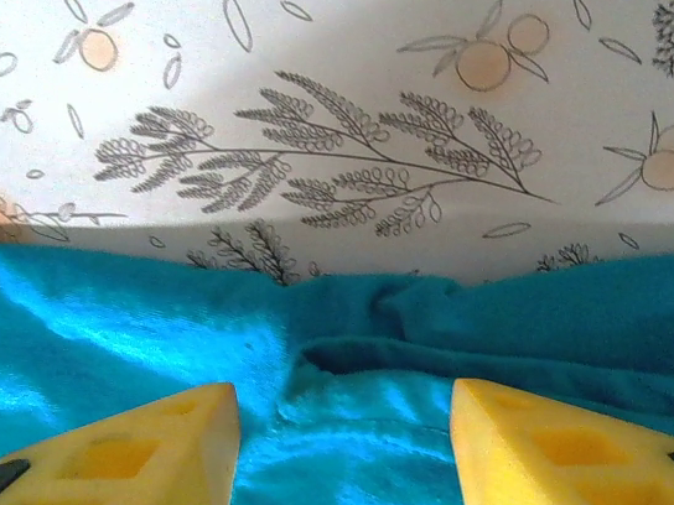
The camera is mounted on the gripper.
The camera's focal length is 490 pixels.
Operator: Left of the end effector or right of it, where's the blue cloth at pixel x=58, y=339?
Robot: Left
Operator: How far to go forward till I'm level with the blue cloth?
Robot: Approximately 0.035 m
